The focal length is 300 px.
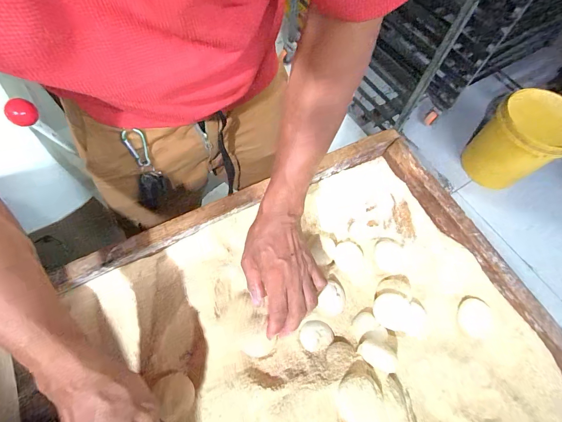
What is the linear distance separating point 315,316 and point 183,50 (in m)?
0.348

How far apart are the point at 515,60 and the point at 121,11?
6.640 feet

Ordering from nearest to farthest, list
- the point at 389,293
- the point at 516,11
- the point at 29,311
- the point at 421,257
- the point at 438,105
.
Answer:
the point at 29,311 → the point at 389,293 → the point at 421,257 → the point at 516,11 → the point at 438,105

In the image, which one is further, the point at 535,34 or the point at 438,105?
the point at 535,34

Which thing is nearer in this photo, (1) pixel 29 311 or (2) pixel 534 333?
(1) pixel 29 311

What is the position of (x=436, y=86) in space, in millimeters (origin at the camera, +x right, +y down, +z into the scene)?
(715, -569, 1376)

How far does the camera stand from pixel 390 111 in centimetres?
121.9

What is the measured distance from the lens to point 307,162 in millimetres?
341

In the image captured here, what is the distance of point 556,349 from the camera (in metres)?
0.413

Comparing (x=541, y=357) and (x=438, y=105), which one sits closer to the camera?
(x=541, y=357)

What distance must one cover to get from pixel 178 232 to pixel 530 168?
128.4 cm

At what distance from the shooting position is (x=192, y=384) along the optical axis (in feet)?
1.269

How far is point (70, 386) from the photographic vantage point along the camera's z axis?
0.833 feet

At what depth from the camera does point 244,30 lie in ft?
0.872

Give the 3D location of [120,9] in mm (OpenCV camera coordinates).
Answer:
(-104, -130, 194)

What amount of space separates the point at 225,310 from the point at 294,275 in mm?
127

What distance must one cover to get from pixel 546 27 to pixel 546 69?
23.5cm

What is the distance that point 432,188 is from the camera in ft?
1.608

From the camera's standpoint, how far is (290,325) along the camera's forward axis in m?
0.356

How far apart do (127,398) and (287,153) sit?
0.927ft

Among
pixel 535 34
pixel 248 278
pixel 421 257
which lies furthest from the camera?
pixel 535 34

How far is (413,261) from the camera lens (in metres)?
0.481

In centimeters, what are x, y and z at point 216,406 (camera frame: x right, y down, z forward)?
(-7.9, 24.0, 37.0)
